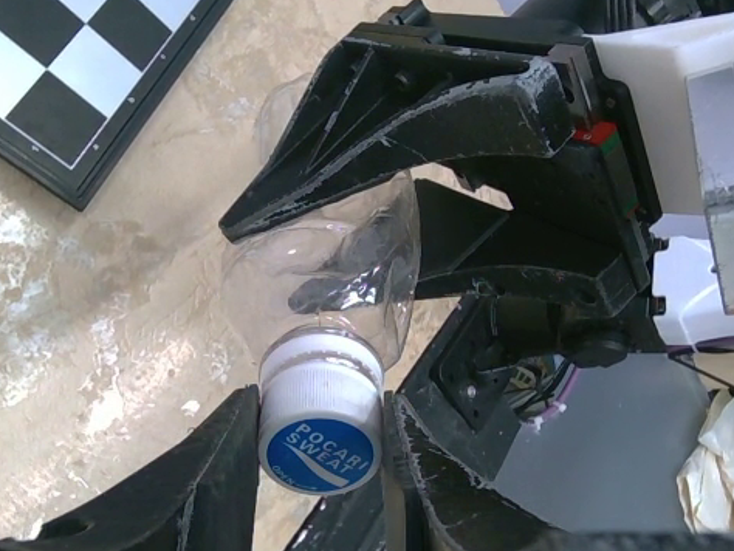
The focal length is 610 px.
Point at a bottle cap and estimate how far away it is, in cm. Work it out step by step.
Pixel: (319, 376)
Edges: (319, 494), (322, 332)
Span in pixels = √((322 − 319)² + (494 − 332)²) = 162 px
True span ≈ 3.8 cm
Depth = focal length × true span / span in pixels = 610 × 3.8 / 162 = 14.3 cm
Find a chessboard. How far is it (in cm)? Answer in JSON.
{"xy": [79, 20], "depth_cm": 30.8}
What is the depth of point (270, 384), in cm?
14.0
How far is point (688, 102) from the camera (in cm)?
12.3
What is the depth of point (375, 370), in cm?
14.8
